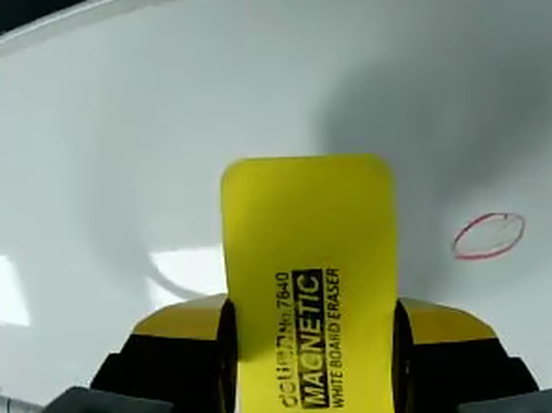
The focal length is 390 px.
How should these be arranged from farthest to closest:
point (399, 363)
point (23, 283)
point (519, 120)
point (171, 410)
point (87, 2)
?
point (23, 283) > point (87, 2) > point (519, 120) > point (399, 363) > point (171, 410)

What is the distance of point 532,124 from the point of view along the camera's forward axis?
16.3cm

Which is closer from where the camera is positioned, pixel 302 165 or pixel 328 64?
pixel 302 165

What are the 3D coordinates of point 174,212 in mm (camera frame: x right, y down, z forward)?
(-52, 4, 200)

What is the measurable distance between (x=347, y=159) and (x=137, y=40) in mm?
151

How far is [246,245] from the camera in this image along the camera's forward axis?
103mm

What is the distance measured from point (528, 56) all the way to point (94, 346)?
30.1 cm

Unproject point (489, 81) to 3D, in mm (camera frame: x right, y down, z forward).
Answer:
(103, -58, 163)

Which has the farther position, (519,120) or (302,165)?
(519,120)

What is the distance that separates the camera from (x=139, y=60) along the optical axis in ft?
0.63

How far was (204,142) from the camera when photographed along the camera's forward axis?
19.2 cm

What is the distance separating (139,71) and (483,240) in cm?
19.7

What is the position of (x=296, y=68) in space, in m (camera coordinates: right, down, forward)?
(0.009, -0.065, 0.179)

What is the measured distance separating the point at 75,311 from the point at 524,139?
27.4 centimetres

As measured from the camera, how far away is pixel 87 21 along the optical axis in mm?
195

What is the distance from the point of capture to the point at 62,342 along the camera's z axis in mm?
230

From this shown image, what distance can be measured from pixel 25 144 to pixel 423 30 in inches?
9.53

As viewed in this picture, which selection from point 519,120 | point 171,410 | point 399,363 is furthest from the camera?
point 519,120

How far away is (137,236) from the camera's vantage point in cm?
20.6

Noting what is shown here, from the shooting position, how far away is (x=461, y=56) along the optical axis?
0.16m

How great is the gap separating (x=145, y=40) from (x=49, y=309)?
18.3 centimetres

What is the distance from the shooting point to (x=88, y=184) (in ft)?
0.68

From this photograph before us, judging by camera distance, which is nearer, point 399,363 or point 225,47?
point 399,363
